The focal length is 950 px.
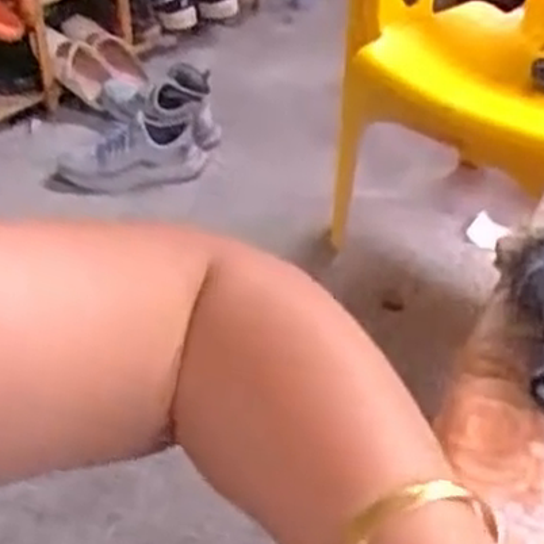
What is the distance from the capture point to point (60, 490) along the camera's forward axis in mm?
1276

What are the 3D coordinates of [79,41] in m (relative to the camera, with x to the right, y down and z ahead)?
(-0.384, -0.463, 1.939)

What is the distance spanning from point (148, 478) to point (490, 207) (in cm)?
82.0

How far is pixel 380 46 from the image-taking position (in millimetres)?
1427

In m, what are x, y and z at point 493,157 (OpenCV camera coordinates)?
(0.316, -0.163, 1.339)

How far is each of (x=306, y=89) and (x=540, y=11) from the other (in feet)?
1.805

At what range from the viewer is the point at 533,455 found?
1.148ft

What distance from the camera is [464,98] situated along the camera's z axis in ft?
4.677

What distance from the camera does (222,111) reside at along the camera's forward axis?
78.68 inches

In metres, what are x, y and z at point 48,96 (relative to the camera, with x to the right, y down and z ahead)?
(-0.440, -0.346, 1.914)

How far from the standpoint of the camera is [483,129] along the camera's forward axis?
1325mm

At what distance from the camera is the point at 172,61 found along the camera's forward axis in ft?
6.754

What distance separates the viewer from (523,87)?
142.1 centimetres

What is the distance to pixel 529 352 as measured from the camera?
39.2 cm
